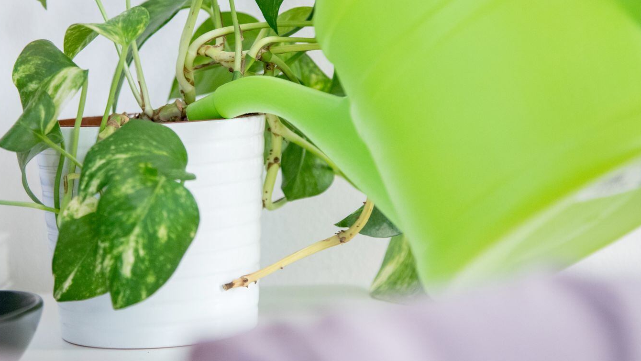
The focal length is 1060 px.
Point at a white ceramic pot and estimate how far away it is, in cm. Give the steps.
Location: (204, 255)
Edges: (129, 347), (259, 116)
Size in the image = sqrt((259 - 129)**2 + (347 - 116)**2) = 265 px
Actual size ~ 17.1 cm
Distance = focal length * actual size / size in the image = 1060 * 17.1 / 265 = 68.4 cm
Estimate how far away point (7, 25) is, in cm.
90.0
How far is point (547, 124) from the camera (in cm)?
40.2
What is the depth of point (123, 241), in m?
0.606
